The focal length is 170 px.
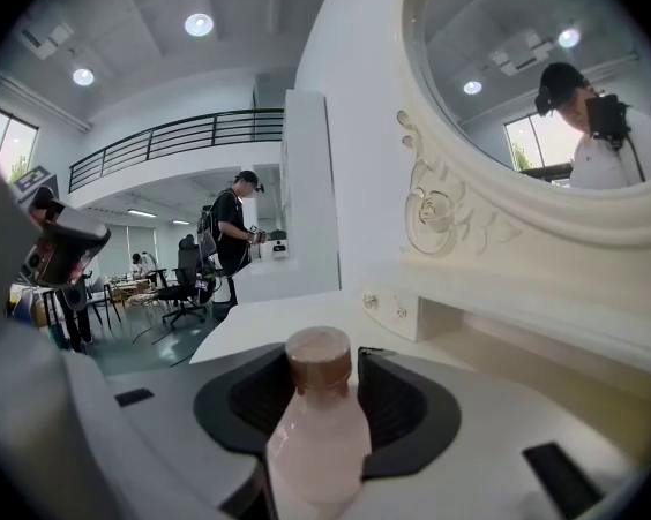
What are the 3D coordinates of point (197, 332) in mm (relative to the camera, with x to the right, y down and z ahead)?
(-1452, 828, 1652)

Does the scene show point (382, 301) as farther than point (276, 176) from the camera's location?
No

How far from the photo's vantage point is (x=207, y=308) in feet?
7.59

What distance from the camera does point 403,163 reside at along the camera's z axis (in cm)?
33.8

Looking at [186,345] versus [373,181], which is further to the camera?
[186,345]

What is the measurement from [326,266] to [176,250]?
17.394 ft

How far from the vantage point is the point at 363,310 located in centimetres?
34.8

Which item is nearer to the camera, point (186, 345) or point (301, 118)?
point (301, 118)

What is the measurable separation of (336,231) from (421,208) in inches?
27.68

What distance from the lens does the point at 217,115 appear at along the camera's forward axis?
2459 mm

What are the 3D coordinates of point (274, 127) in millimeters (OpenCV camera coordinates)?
(-988, -2536, 2797)

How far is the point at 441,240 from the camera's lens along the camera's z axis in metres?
0.26

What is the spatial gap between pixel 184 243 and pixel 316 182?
2238mm

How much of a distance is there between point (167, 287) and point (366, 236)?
8.341 ft

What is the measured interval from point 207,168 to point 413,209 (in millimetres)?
3398

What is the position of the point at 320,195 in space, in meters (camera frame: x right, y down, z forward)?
(-0.029, -0.361, 0.938)

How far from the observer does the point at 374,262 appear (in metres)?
0.56

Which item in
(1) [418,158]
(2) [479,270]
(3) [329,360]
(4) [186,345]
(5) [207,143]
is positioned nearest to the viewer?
(3) [329,360]

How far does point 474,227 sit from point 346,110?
0.74 meters

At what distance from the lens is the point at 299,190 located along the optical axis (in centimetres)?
90.9

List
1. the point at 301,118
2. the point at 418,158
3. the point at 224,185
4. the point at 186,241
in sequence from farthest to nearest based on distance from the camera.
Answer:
the point at 224,185 > the point at 186,241 > the point at 301,118 > the point at 418,158

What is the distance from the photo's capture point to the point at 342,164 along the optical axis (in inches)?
30.45

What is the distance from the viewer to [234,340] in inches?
10.33
